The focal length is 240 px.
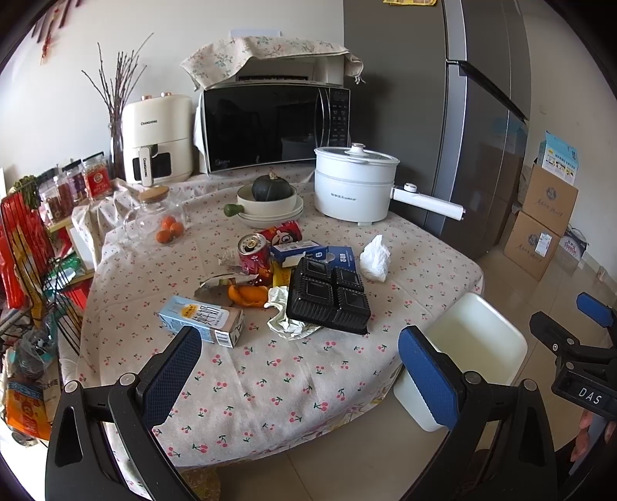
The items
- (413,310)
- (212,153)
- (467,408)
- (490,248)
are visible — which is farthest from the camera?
(490,248)

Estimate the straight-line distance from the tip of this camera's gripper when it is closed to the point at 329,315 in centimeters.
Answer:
17.0

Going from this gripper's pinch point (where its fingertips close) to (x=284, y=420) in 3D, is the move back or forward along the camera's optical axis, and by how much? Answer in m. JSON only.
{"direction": "forward", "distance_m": 0.096}

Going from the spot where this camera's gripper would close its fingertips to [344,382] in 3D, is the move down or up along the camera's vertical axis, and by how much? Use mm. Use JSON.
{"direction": "down", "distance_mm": 116}

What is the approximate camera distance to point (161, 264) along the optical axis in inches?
17.51

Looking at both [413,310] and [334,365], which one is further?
[413,310]

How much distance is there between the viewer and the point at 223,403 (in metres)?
0.228

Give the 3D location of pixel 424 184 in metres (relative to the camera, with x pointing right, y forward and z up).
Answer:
(0.397, 0.663, 0.246)

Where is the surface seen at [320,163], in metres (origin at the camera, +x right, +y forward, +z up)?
(0.048, 0.575, 0.250)

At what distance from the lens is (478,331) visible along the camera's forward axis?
1.447ft

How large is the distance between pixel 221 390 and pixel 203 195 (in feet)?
1.831

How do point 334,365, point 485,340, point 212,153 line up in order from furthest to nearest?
point 212,153 → point 485,340 → point 334,365

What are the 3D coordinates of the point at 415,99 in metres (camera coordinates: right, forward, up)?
(0.365, 0.560, 0.514)

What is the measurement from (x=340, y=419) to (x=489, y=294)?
912 millimetres

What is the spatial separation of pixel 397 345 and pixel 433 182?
1.860 feet

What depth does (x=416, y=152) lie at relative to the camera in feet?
2.125

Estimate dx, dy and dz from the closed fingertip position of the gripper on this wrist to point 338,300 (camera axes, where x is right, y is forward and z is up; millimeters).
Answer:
(48, 170, -17)

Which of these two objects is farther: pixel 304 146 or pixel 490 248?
pixel 490 248

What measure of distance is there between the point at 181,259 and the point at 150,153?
0.331 meters

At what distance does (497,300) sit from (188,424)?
3.786 ft

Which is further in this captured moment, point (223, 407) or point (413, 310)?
point (413, 310)

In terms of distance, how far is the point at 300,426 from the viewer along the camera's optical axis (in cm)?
22.9

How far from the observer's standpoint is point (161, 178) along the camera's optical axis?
1.927 ft

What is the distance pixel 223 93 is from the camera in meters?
0.475

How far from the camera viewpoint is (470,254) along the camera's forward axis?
2.929ft

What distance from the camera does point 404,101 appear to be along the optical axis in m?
0.602

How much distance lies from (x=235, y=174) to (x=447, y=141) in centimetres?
64.2
